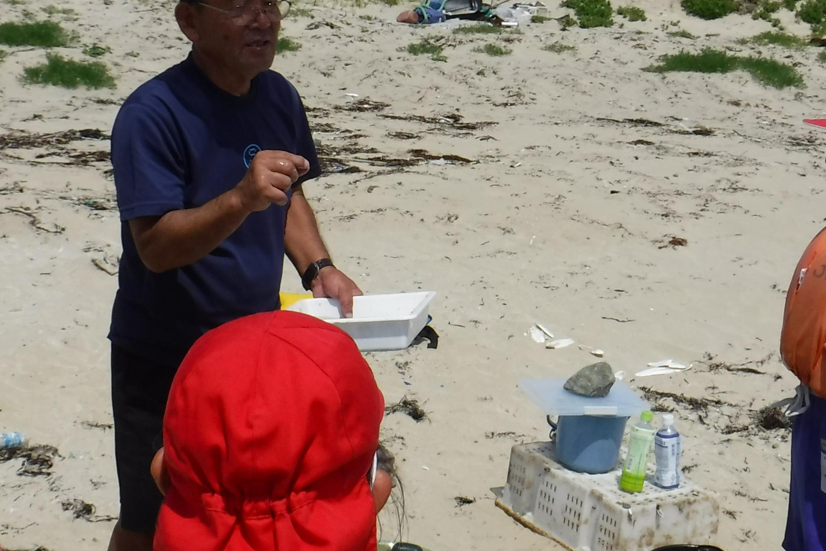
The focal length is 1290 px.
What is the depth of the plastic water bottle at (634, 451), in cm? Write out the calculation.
Endpoints: (645, 409), (630, 493)
Actual span ≈ 31.3 cm
Apparent span = √((645 − 630)² + (493 − 409)²) = 85 px
Distance = focal length × actual span / apparent span = 1290 × 31.3 / 85 = 475.0 cm
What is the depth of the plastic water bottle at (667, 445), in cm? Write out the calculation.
Endpoints: (667, 412), (667, 488)
Actual span ≈ 27.6 cm
Apparent span = 488 − 412 = 76 px
Distance = focal length × actual span / apparent span = 1290 × 27.6 / 76 = 468.5 cm
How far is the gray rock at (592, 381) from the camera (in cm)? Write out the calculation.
Endpoints: (564, 382), (614, 382)
Actual span ≈ 18.1 cm
Apparent span = 614 − 564 = 50 px
Distance = focal length × actual span / apparent span = 1290 × 18.1 / 50 = 467.0 cm
